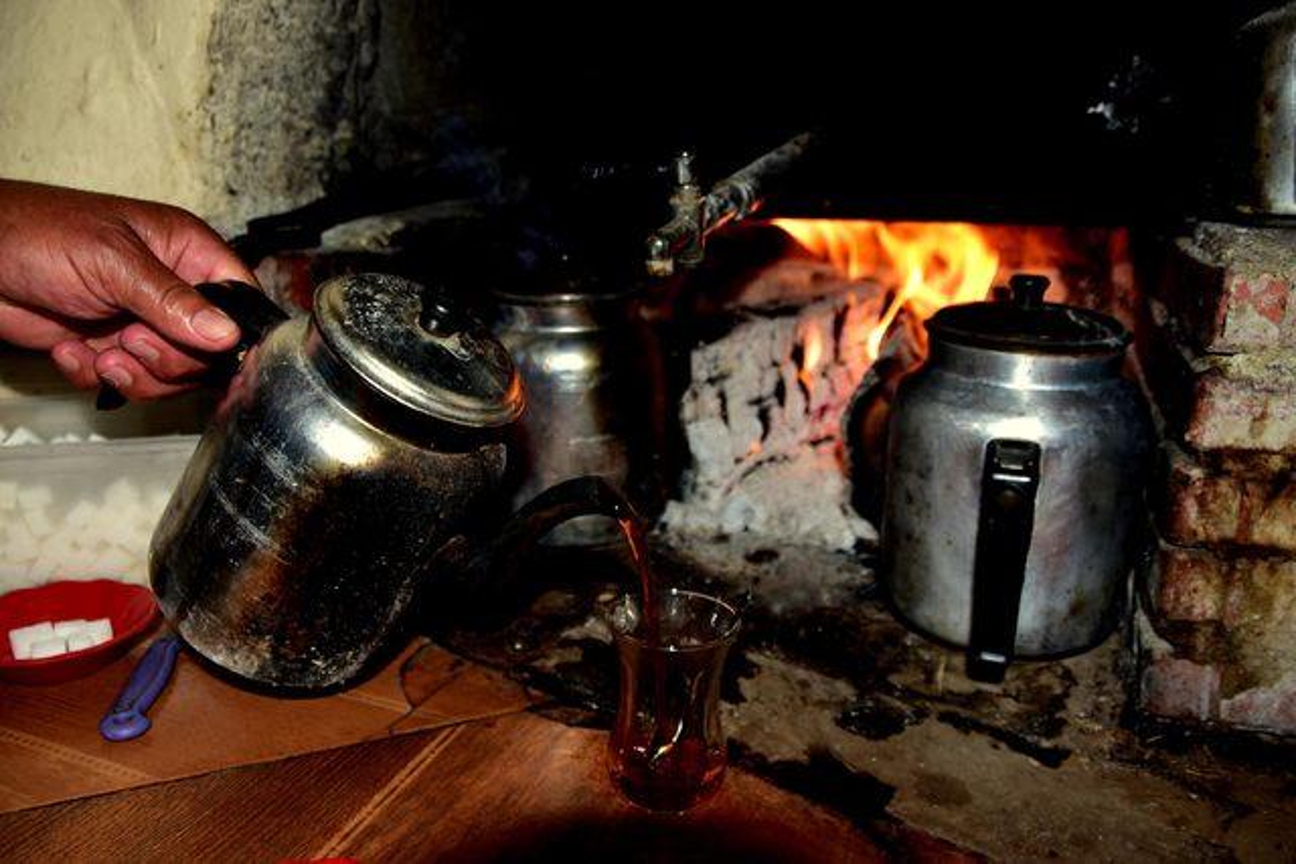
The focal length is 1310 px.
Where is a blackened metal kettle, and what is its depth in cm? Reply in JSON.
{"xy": [333, 478], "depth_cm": 53.1}
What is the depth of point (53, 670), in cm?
62.3
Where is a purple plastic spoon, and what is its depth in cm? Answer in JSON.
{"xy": [140, 690], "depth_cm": 62.2}
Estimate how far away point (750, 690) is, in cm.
66.2
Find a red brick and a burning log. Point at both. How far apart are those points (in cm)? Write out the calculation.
Red brick: at (1181, 688), depth ≈ 62.9 cm
Burning log: at (778, 423), depth ≈ 89.3 cm
Offset across the image ≈ 21.1 cm
Depth offset = 89.3 - 62.9 = 26.4 cm
Straight-line distance = sqrt(offset across the image^2 + depth offset^2) = sqrt(21.1^2 + 26.4^2) = 33.8 cm
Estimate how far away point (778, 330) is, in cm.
87.7
